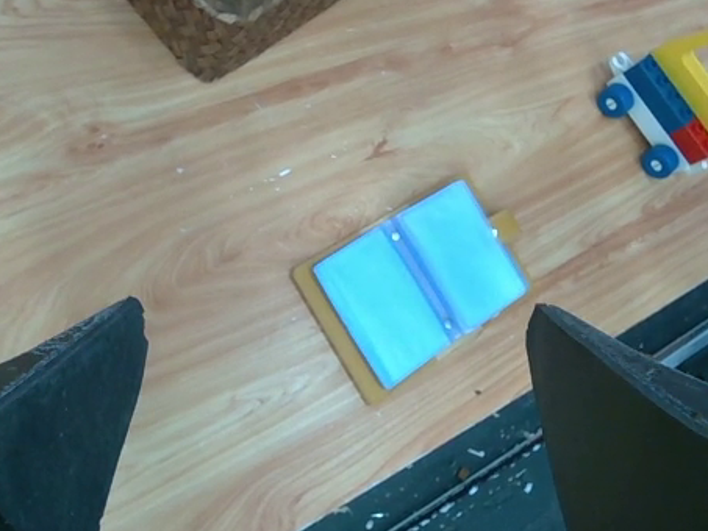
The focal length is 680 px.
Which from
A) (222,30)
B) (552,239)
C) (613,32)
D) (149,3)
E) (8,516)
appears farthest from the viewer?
(613,32)

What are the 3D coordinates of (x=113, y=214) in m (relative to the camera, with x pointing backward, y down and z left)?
(-0.412, -0.031, 0.148)

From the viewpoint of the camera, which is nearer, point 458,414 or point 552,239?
point 458,414

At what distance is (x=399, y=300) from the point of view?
0.458 m

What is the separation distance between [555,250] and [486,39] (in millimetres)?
180

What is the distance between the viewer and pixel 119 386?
13.2cm

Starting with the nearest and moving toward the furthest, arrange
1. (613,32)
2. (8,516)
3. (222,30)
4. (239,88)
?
(8,516) < (222,30) < (239,88) < (613,32)

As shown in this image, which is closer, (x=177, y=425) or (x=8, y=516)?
(x=8, y=516)

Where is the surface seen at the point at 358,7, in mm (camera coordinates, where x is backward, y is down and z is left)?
(-506, -197, -3)

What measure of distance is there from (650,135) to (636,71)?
57mm

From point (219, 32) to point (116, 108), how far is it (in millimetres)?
91

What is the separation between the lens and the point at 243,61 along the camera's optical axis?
45.6 centimetres

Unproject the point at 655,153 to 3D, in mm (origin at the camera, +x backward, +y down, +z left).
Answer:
(-562, -93, -251)

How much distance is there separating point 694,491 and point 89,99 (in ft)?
1.372

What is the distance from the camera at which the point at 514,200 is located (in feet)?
1.706

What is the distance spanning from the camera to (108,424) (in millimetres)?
125

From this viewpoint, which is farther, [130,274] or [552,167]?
[552,167]

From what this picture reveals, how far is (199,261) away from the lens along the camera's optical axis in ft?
1.393

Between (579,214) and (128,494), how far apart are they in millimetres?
384

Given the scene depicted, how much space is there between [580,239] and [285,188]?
0.791 feet

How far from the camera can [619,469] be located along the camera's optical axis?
10.4 centimetres

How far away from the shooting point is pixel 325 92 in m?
0.481

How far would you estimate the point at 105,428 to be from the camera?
12.4cm
